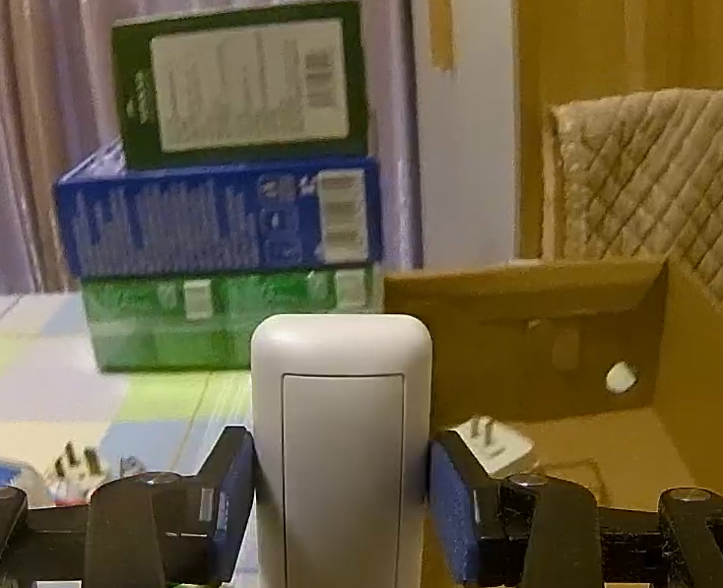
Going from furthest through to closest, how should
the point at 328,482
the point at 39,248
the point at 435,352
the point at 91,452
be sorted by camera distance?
the point at 39,248
the point at 435,352
the point at 91,452
the point at 328,482

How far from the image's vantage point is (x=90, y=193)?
589 millimetres

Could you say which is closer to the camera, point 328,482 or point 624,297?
point 328,482

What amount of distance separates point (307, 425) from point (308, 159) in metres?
0.47

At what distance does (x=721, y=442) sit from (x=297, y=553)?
0.37 meters

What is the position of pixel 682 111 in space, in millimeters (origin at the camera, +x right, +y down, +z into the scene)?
(359, -200, 752)

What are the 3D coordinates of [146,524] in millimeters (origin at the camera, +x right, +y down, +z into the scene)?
(-26, 28, 84)

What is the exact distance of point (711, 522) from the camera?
81mm

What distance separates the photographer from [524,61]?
0.76 m

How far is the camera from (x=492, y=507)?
3.99 inches

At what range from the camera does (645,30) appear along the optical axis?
75.4 centimetres

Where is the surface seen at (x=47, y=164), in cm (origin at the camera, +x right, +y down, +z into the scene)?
(-69.1, -28.2, 151.1)

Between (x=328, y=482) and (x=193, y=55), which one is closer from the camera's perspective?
(x=328, y=482)

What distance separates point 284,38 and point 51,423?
1.226 feet

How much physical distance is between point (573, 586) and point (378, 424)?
68 millimetres

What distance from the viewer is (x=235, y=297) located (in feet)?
2.06

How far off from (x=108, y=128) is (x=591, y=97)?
112.4 cm

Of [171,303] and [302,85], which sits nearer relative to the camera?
[302,85]

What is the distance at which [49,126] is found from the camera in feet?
4.88

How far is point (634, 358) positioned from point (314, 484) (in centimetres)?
45.2

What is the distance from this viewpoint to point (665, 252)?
77.3cm

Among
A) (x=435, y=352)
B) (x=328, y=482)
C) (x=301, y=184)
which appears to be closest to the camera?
(x=328, y=482)

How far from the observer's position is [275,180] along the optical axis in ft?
1.92
